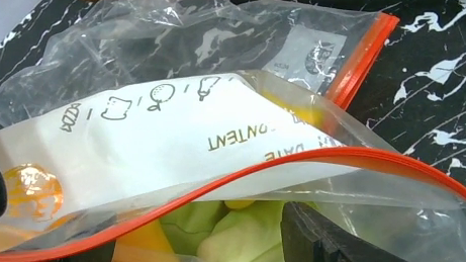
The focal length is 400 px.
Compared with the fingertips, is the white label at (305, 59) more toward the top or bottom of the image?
Top
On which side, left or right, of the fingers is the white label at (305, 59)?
Right
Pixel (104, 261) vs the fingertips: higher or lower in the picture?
Lower
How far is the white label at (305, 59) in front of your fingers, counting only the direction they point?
~16.8cm
